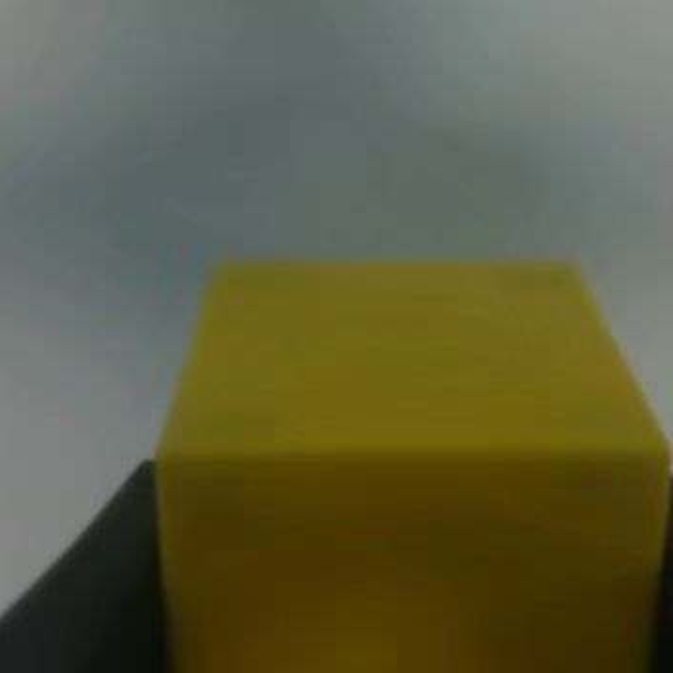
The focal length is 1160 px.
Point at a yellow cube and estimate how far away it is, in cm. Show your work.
Position in the image: (415, 453)
Endpoints: (158, 467), (670, 467)
Apparent size = 670 − 158 = 512 px
Actual size ≈ 4.6 cm
Depth = focal length × actual size / apparent size = 1160 × 4.6 / 512 = 10.4 cm
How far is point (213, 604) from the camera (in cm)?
9.9
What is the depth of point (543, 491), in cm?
10.1
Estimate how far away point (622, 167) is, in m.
0.208
